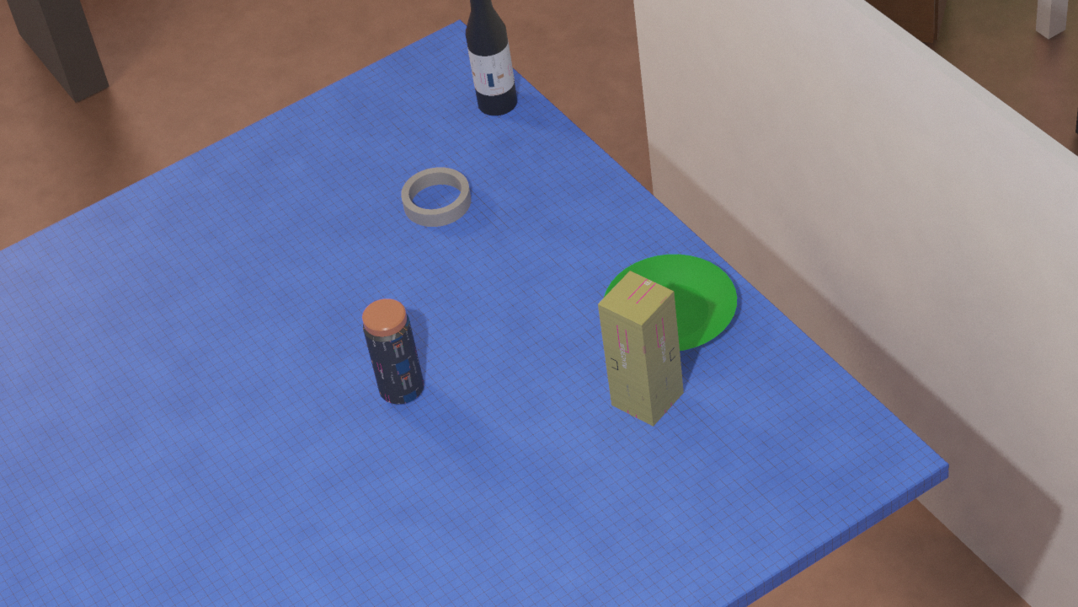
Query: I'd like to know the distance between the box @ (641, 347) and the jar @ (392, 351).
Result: roughly 1 ft
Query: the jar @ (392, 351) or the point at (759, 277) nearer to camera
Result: the jar @ (392, 351)
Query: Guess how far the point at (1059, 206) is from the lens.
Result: roughly 9 ft
